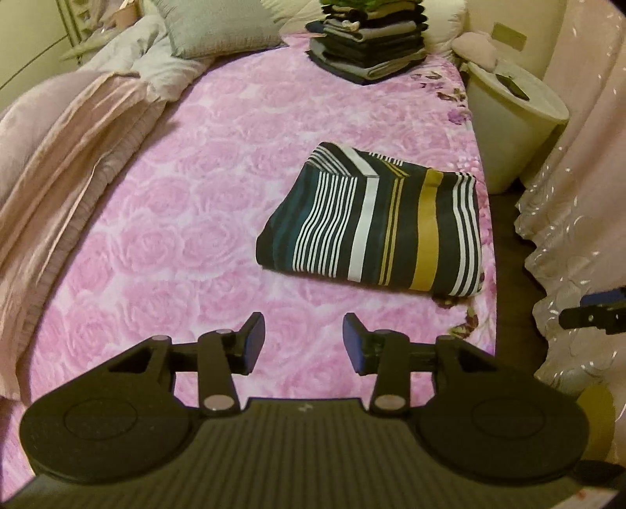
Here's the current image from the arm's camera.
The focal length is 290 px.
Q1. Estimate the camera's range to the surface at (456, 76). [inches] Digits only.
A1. 29.3

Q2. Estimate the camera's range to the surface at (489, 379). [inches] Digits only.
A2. 2.5

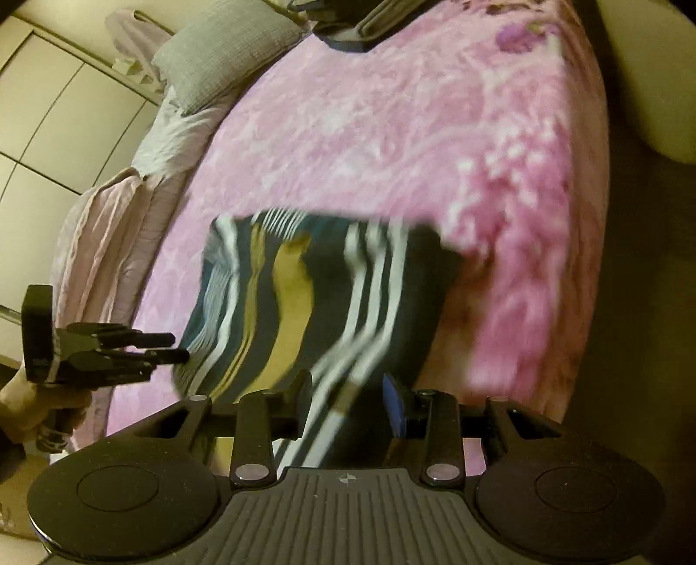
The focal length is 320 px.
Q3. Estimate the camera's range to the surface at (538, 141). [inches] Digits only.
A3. 6.7

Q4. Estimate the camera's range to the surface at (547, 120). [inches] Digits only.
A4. 6.8

